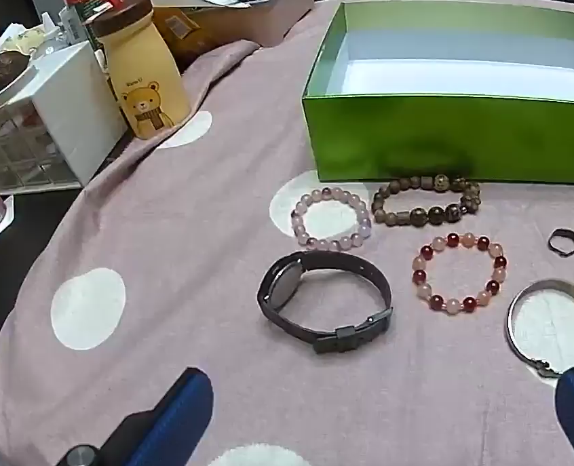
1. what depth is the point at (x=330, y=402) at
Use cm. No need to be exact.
20 cm
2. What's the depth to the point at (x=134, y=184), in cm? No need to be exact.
37 cm
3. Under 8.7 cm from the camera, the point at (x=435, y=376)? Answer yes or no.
no
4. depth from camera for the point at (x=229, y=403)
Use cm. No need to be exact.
22 cm
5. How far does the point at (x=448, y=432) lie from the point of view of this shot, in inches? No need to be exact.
7 in
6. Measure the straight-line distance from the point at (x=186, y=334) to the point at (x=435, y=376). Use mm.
150 mm
